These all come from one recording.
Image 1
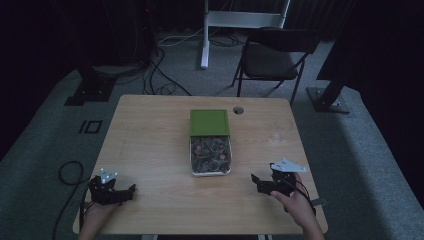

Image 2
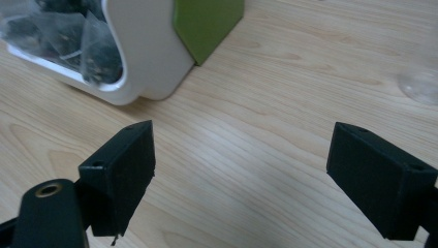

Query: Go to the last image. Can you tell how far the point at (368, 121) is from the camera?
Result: around 0.20 meters
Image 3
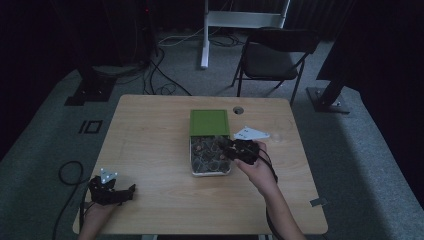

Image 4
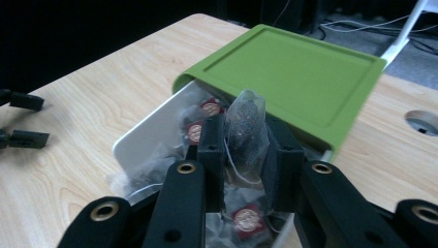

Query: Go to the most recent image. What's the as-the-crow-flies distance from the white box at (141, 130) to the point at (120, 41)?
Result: around 0.96 meters
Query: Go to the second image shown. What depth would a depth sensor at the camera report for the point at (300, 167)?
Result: around 0.18 meters
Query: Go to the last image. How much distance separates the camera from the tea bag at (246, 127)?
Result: around 0.09 meters
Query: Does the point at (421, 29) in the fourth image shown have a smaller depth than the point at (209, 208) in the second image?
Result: no
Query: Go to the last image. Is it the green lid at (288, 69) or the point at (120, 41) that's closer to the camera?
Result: the green lid at (288, 69)
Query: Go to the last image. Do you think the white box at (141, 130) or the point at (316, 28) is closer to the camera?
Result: the white box at (141, 130)
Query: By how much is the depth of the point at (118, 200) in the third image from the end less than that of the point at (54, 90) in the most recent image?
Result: 0.35 meters
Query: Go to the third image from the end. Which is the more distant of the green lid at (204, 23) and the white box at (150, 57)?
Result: the green lid
